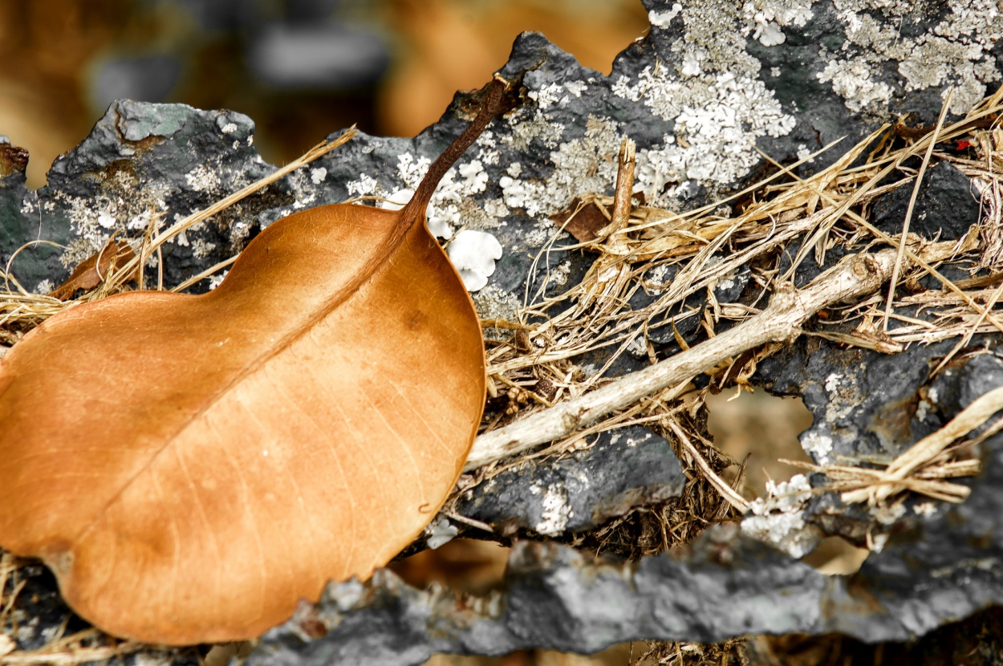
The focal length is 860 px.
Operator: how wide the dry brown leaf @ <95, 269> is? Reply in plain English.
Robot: The width of the dry brown leaf @ <95, 269> is 4 mm.
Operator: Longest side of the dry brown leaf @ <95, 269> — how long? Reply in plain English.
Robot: Along its longest axis, the dry brown leaf @ <95, 269> measures 12 mm.
